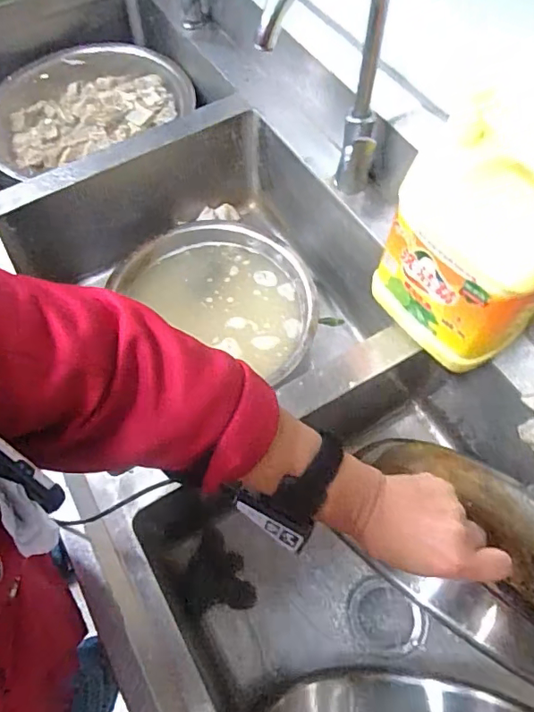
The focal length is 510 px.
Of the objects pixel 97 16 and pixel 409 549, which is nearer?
pixel 409 549

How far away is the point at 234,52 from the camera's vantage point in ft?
3.316

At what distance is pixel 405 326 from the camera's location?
2.365ft

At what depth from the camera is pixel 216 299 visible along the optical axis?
978 mm

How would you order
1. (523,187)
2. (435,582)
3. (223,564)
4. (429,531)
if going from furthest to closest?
(223,564) > (435,582) > (523,187) > (429,531)

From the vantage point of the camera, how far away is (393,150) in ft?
2.628

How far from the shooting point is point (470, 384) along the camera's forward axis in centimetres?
89.2

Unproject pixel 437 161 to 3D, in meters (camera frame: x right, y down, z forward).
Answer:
(0.185, -0.213, 0.576)

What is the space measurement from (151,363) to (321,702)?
54.4cm

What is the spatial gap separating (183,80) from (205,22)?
12.6 centimetres

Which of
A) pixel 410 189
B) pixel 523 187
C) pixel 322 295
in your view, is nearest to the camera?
pixel 523 187

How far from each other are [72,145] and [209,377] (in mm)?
946

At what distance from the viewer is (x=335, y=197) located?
0.885 metres

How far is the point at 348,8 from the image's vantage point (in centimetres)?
91.9

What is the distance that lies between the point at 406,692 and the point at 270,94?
99.4cm

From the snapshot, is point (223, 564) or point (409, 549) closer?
point (409, 549)

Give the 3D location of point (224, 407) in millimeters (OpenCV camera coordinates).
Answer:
(-31, 37, 367)

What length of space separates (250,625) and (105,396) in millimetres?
592

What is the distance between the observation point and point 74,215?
36.20 inches

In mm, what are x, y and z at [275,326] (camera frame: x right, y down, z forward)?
(14, -54, 950)

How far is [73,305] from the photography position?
1.037 feet

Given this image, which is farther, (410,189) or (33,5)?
(33,5)

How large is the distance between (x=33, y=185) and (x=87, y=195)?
92mm
